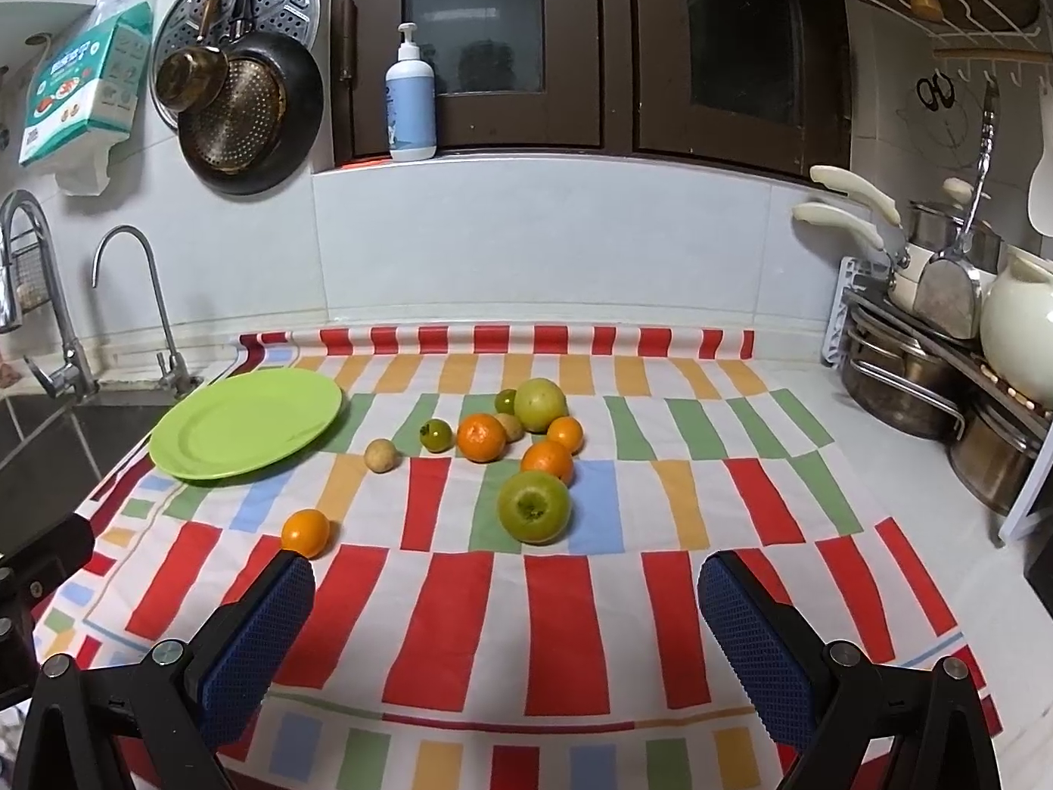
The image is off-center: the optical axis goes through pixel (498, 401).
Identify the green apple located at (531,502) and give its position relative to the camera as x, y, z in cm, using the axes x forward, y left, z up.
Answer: (29.8, -1.6, -5.7)
